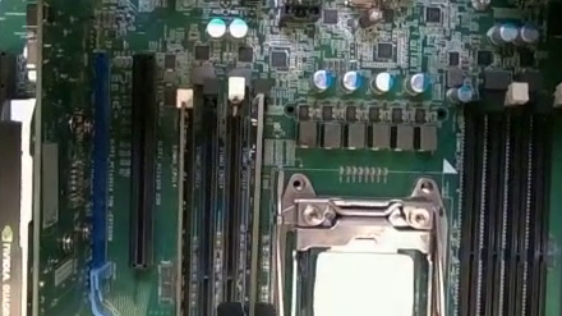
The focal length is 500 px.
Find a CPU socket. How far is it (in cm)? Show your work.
Position in the image: (360, 264)
Edge pixels: (276, 271), (446, 276)
Apparent size = √((446 - 276)² + (276 - 271)²) = 170 px
True size ≈ 7.3 cm
Depth = focal length × true size / apparent size = 500 × 7.3 / 170 = 21.5 cm
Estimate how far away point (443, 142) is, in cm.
21.9
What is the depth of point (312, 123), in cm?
21.3
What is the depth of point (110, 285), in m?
0.220
